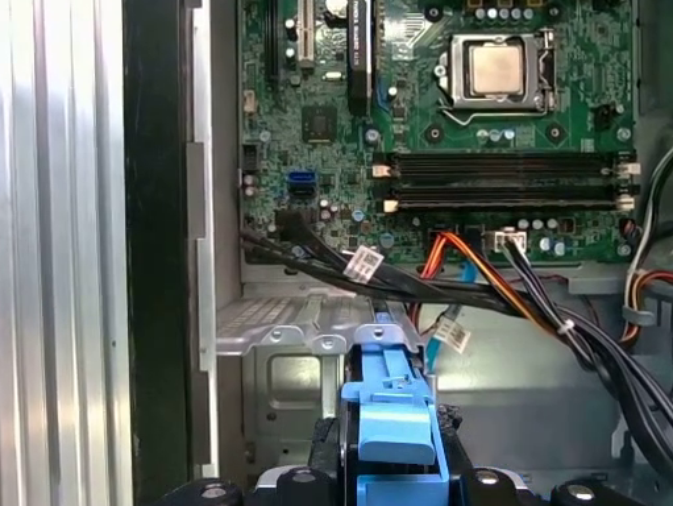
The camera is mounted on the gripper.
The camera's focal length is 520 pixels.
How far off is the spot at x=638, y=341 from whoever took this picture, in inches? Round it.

about 12 inches

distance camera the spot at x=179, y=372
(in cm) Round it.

about 17 centimeters

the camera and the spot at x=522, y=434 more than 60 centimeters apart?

no

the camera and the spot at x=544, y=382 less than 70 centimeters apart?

yes

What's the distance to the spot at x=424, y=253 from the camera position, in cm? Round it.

about 32 centimeters

